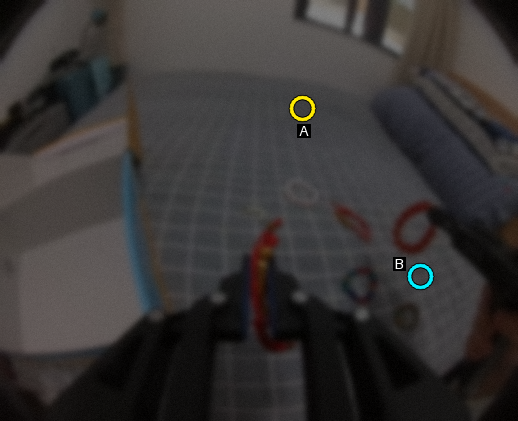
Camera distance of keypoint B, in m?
Maybe 0.279 meters.
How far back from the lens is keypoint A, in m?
The depth is 0.756 meters.
